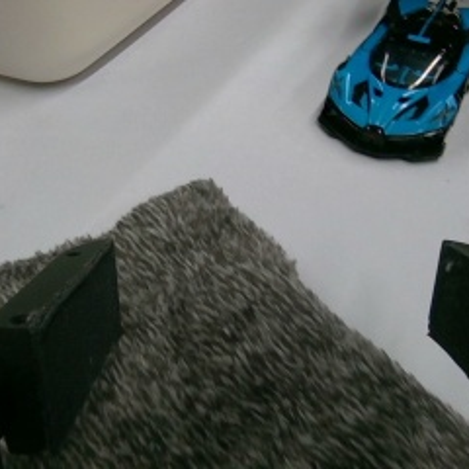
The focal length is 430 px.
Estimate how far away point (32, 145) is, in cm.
23.3
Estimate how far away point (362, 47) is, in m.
0.241
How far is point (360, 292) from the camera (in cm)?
16.8
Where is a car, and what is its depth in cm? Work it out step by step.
Location: (401, 83)
Opposite edges: (359, 46), (466, 90)
Size in pixels = √((466 - 359)² + (90 - 46)²) = 116 px
Physical size ≈ 6.2 cm
Distance from the camera = focal length × physical size / size in pixels = 430 × 6.2 / 116 = 23.0 cm
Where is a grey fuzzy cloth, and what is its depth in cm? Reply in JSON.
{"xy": [243, 383], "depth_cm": 12.7}
